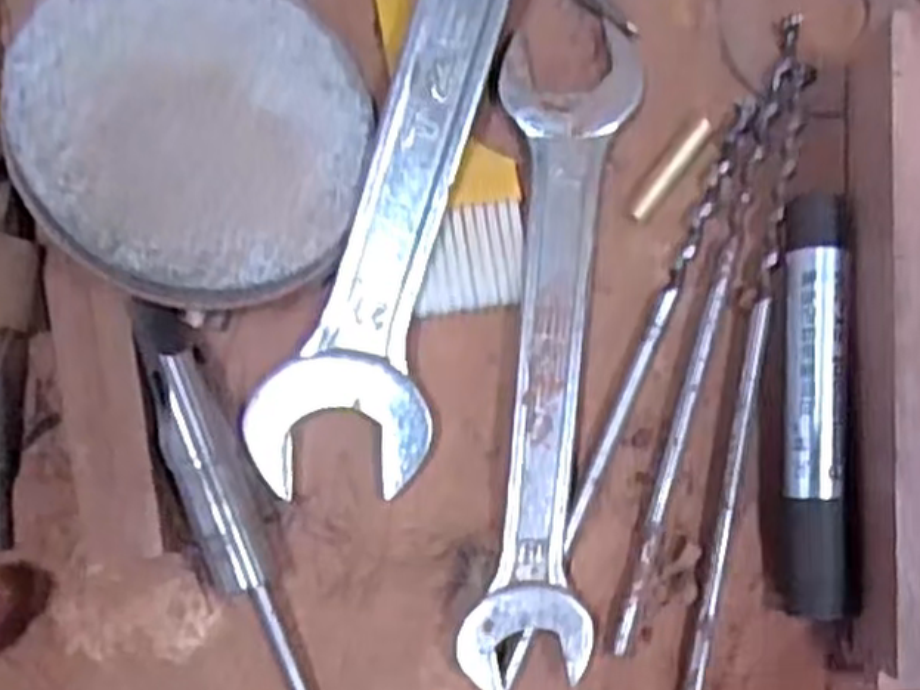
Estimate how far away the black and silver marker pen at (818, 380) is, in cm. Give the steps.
Opposite edges: (816, 192), (813, 622)
Actual size across the line of sight ≈ 12.8 cm
Size in pixels = √((816 − 813)² + (622 − 192)²) = 430 px
Focal length ≈ 1030 px
Depth = focal length × actual size ÷ size in pixels = 1030 × 12.8 ÷ 430 = 30.7 cm
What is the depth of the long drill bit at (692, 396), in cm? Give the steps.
Opposite edges: (789, 62), (613, 656)
Actual size across the line of sight ≈ 18.6 cm
Size in pixels = √((789 − 613)² + (656 − 62)²) = 620 px
Depth = focal length × actual size ÷ size in pixels = 1030 × 18.6 ÷ 620 = 30.9 cm
